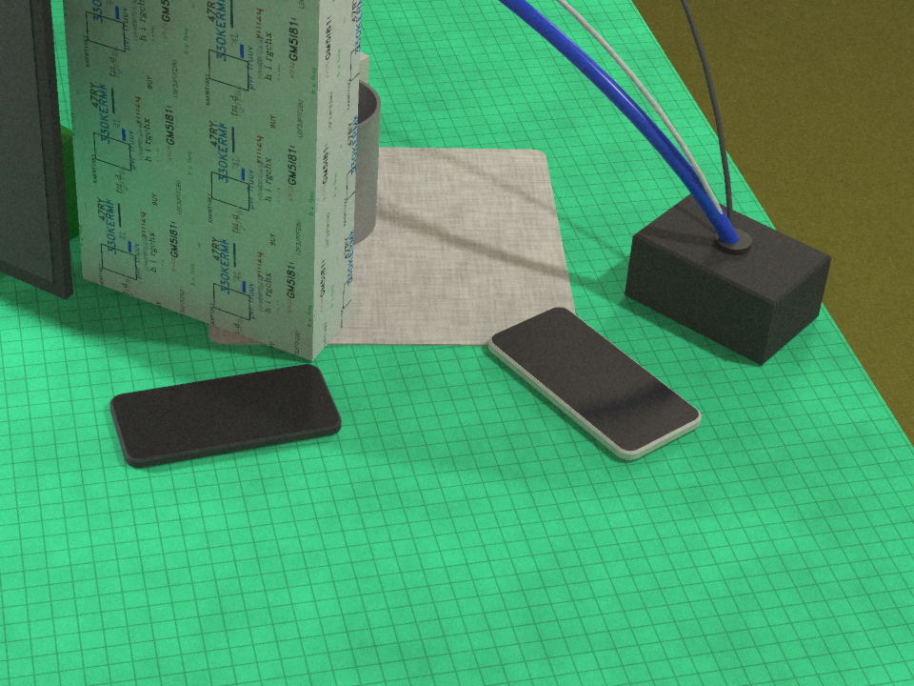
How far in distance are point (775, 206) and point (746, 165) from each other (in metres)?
0.120

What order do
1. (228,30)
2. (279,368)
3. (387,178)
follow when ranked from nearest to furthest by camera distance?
(228,30), (279,368), (387,178)

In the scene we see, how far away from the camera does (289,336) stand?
138.1 centimetres

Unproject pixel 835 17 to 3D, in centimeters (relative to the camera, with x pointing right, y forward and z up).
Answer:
(70.4, 360.9, 60.5)

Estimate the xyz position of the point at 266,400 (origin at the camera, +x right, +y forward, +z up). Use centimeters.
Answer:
(-13.2, 133.9, -4.0)

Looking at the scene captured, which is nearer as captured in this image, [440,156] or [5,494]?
[5,494]

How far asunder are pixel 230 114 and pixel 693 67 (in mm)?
2244

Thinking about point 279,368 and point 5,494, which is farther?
point 279,368

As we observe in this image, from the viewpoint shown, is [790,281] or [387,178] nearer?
[790,281]

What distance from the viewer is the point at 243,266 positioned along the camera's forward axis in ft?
4.471

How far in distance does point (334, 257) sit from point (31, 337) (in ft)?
0.746

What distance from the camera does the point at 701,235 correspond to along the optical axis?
1438 mm

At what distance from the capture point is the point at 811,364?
55.95 inches

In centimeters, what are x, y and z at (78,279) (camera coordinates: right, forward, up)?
(-28.2, 144.6, 4.7)

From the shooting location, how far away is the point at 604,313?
1453mm

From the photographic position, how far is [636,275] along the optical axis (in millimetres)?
1453

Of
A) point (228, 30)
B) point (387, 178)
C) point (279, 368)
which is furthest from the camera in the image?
point (387, 178)

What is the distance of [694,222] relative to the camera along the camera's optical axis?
4.761ft

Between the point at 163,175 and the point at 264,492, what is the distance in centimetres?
23.8

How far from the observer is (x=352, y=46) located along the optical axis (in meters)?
1.274

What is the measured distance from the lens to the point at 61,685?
1140 mm

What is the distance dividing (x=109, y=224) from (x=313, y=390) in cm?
19.7

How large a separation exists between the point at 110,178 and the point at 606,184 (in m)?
0.427
